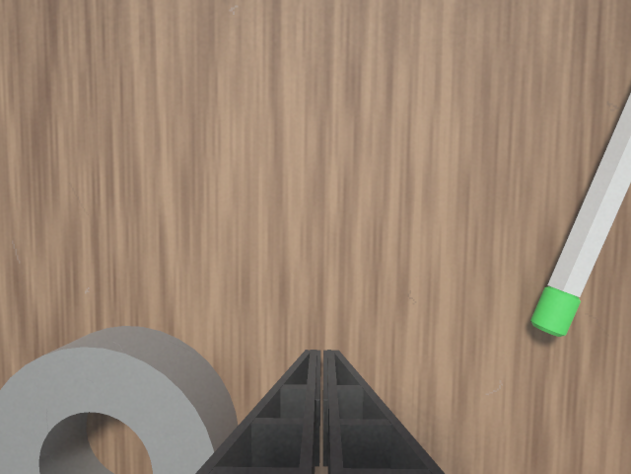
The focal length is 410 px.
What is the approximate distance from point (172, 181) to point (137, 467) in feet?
0.295

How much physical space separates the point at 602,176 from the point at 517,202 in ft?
0.067

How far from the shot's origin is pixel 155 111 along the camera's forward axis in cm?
11.9

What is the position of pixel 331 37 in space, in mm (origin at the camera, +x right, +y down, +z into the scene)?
(5, -55, 112)

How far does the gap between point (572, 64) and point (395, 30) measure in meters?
0.047

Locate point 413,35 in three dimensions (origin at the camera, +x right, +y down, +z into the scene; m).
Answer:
(0.027, -0.055, 0.110)

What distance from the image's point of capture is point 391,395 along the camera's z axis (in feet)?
0.385

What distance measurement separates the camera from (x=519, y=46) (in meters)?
0.107

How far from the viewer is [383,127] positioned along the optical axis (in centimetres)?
11.2

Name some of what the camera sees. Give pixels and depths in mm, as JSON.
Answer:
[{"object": "pencil", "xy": [618, 165], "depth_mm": 99}]

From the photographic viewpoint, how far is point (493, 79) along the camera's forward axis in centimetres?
10.8

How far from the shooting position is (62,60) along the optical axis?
0.396 ft

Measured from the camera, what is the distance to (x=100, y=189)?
0.402 ft

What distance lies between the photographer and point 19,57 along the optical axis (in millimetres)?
122
